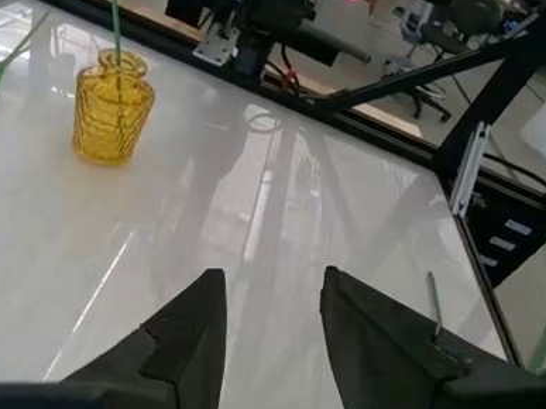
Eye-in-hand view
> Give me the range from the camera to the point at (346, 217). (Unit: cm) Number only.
56
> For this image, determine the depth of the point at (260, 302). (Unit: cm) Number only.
39
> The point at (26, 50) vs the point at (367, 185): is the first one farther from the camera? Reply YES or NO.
NO
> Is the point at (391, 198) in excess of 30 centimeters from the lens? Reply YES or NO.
YES
